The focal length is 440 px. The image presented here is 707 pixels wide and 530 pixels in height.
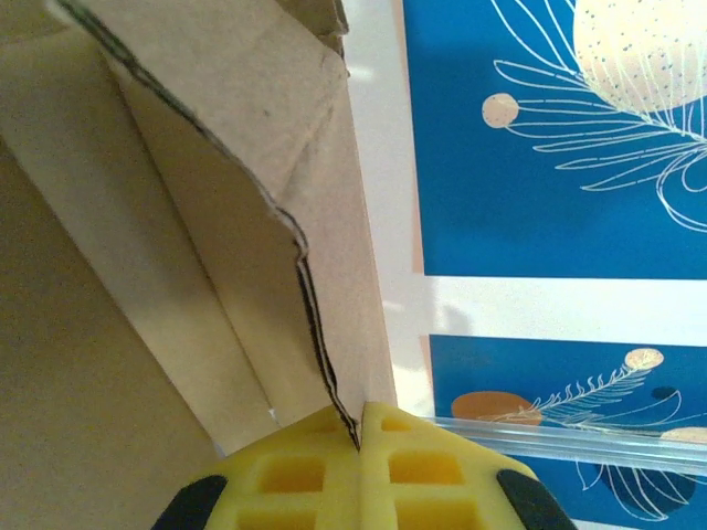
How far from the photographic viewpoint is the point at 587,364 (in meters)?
0.66

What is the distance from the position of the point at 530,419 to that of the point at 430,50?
0.66 metres

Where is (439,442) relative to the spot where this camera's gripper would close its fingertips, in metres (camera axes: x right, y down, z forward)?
(0.013, -0.005, -0.021)

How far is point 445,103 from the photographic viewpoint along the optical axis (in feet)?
1.44

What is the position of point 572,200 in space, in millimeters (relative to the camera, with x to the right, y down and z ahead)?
(244, -71, 482)

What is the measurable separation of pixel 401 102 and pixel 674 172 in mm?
289

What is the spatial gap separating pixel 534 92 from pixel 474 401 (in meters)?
0.55

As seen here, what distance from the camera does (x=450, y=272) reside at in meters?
0.59

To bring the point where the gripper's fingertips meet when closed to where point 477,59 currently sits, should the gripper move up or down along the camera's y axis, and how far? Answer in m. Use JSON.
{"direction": "up", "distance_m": 0.228}

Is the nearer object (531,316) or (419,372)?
(531,316)

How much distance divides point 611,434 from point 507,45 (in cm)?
70.1

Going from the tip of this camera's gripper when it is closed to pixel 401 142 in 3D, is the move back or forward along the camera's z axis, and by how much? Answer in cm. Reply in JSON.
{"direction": "forward", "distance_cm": 38.2}

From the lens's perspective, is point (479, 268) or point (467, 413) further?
point (467, 413)

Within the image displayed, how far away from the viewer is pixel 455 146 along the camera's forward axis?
46.7cm

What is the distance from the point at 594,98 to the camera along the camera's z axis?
40.9 centimetres

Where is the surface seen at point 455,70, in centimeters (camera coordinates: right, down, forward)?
(9.7, -18.7, 41.5)

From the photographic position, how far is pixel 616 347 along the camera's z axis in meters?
0.62

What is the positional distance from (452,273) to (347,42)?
0.32 metres

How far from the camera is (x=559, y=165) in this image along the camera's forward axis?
0.46 m

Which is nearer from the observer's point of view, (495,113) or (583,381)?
(495,113)

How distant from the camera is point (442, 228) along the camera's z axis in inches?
21.31

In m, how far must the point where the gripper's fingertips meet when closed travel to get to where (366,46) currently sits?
0.40

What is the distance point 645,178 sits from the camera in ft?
1.47

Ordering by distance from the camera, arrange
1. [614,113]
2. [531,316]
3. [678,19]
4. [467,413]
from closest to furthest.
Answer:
1. [678,19]
2. [614,113]
3. [531,316]
4. [467,413]

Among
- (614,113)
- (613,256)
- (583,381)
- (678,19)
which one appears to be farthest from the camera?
(583,381)

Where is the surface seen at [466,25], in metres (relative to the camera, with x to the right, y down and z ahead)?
(0.101, -0.215, 0.388)

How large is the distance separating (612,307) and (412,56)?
16.44 inches
